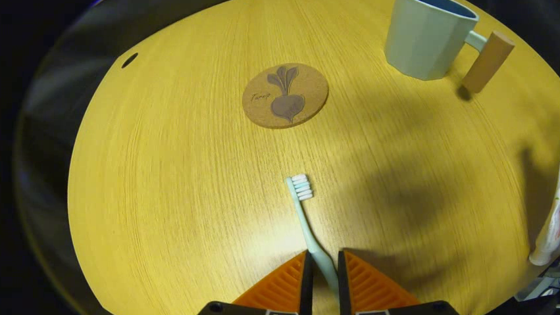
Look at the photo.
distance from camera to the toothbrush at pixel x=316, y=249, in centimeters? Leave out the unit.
12.6
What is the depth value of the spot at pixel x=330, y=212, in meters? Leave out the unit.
0.138
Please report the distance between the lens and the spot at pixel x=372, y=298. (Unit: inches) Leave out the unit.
2.7
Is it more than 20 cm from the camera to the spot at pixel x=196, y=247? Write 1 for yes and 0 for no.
0
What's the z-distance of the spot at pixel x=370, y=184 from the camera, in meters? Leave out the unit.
0.135
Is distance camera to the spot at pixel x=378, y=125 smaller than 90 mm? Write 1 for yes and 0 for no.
0
